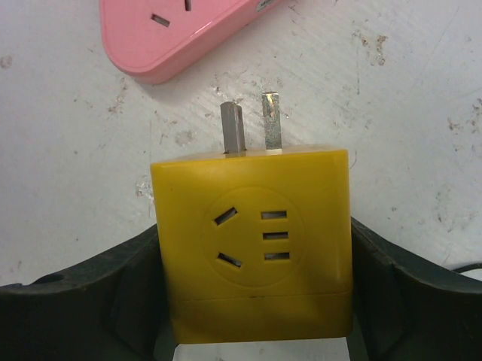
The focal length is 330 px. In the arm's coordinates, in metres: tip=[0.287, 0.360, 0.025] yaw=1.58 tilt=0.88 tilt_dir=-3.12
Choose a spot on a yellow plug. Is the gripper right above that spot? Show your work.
Yellow plug: pixel (253, 241)
Going straight down, the gripper lands at: (262, 219)
Gap right in the picture ≈ -0.001 m
Gap up in the picture ≈ 0.000 m
Picture right, in the arm's axes = (cos(yaw), sin(yaw)) = (cos(1.58), sin(1.58)) = (-0.009, 1.000)
Picture up, in the arm's axes = (-sin(yaw), cos(yaw)) = (-1.000, -0.009)
Move = gap right × picture right + gap up × picture up = -0.001 × (-0.009, 1.000) + 0.000 × (-1.000, -0.009) = (0.000, -0.001) m
Target = tip + move = (0.287, 0.360) + (0.000, -0.001) = (0.287, 0.359) m
Length of the move = √(0.000² + (-0.001)²) = 0.001 m
Lined up (within 0.02 m)? 0.001 < 0.02, so yes
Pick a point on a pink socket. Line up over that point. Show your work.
Pink socket: pixel (171, 34)
Going straight down, the gripper lands at: (262, 219)
Gap right in the picture ≈ -0.037 m
Gap up in the picture ≈ 0.078 m
Picture right, in the arm's axes = (cos(yaw), sin(yaw)) = (cos(1.58), sin(1.58)) = (-0.009, 1.000)
Picture up, in the arm's axes = (-sin(yaw), cos(yaw)) = (-1.000, -0.009)
Move = gap right × picture right + gap up × picture up = -0.037 × (-0.009, 1.000) + 0.078 × (-1.000, -0.009) = (-0.078, -0.038) m
Target = tip + move = (0.287, 0.360) + (-0.078, -0.038) = (0.209, 0.322) m
Length of the move = √((-0.078)² + (-0.038)²) = 0.087 m
Lined up before the move (within 0.02 m)? 0.087 ≥ 0.02, so no
